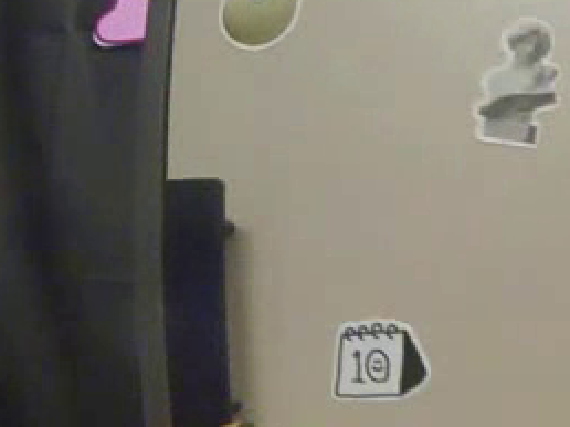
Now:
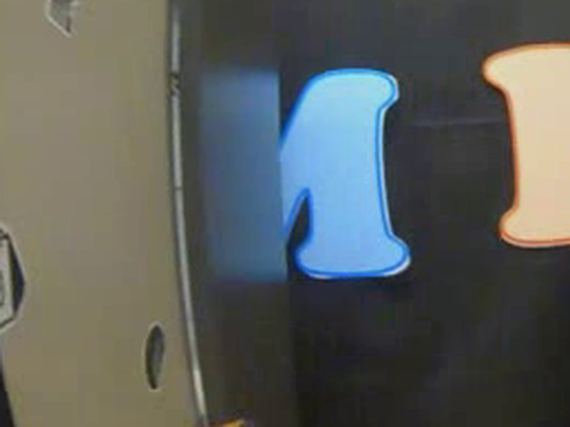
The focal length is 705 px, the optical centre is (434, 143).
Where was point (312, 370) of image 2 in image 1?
out of view
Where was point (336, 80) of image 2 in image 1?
out of view
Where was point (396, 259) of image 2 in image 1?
out of view
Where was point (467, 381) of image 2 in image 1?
out of view
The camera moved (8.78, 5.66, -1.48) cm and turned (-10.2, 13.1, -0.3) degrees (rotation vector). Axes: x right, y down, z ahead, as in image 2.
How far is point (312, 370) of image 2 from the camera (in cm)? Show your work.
Match in image 1: out of view, so can't triangulate
Estimated depth ≈ 90.3 cm
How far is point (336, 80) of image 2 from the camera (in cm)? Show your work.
Match in image 1: out of view, so can't triangulate
Estimated depth ≈ 91.1 cm
